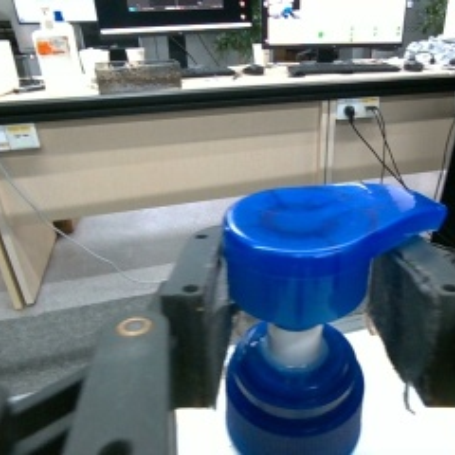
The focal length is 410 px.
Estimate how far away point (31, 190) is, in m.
1.386
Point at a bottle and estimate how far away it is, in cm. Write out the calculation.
Pixel: (52, 38)
Edges: (37, 54), (76, 45)
Size in the image = sqrt((76 - 37)**2 + (54 - 45)**2) = 40 px
True size ~ 11.4 cm
Distance = focal length * true size / size in the image = 410 * 11.4 / 40 = 116.8 cm
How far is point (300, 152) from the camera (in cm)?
163.7
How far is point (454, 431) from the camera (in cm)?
33.6
